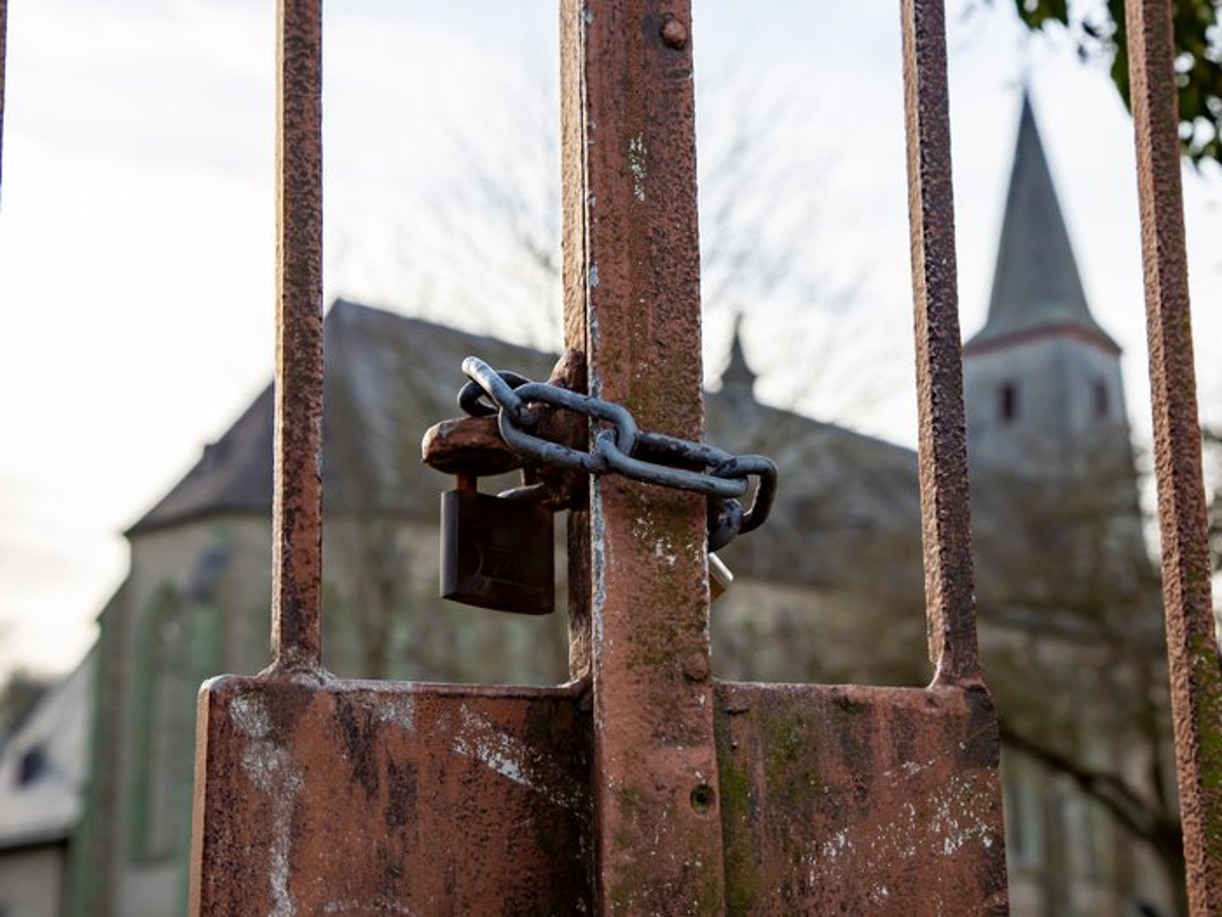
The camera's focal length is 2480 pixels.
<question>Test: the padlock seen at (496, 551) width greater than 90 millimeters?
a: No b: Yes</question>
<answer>a</answer>
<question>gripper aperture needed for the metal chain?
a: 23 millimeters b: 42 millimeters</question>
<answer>a</answer>
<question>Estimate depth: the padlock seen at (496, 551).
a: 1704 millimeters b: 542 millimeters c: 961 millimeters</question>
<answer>c</answer>
